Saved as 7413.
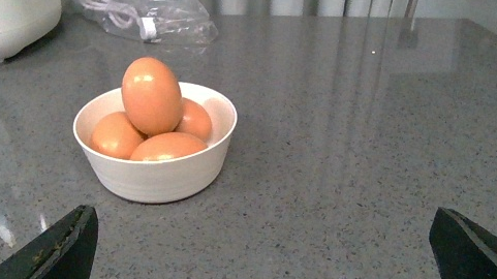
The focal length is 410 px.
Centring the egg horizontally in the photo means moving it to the right.
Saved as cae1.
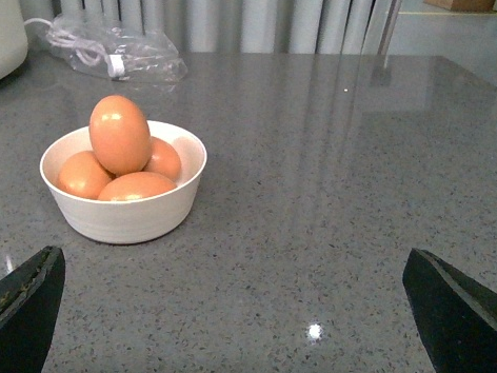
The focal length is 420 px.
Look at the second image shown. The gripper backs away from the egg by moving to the right.
